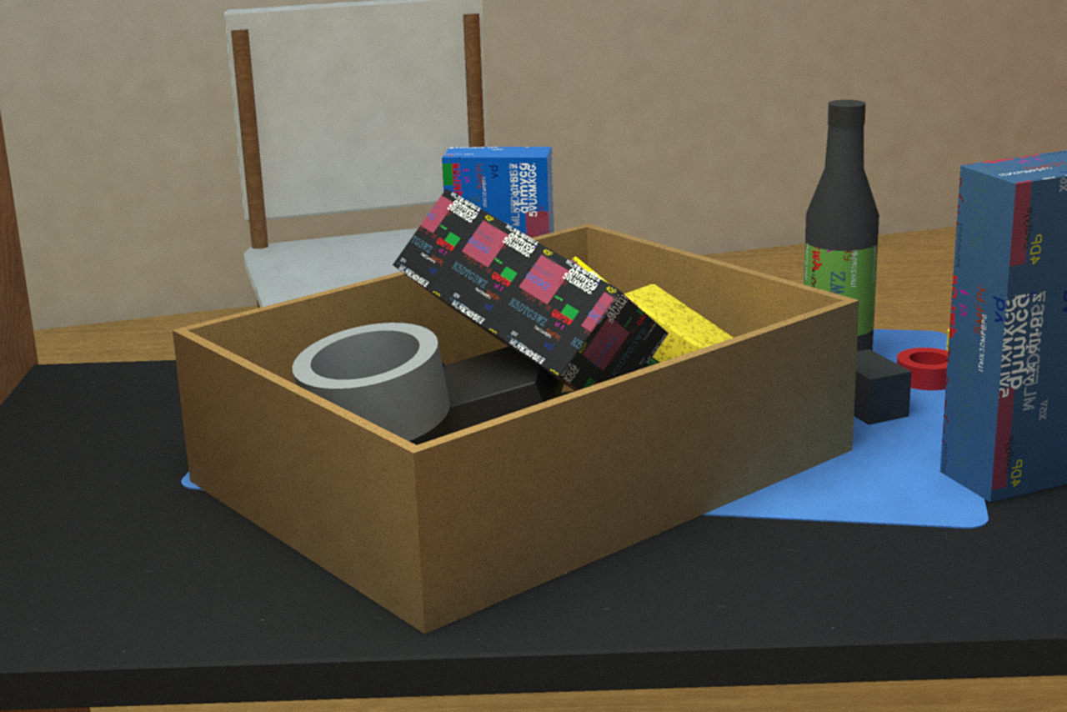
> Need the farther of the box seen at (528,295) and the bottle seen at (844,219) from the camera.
the bottle
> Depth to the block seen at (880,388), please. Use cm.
121.5 cm
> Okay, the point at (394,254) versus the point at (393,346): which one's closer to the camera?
the point at (393,346)
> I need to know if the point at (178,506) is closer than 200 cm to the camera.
yes
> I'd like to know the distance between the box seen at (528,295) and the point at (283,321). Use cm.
20.6 cm
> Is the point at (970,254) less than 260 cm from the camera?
yes
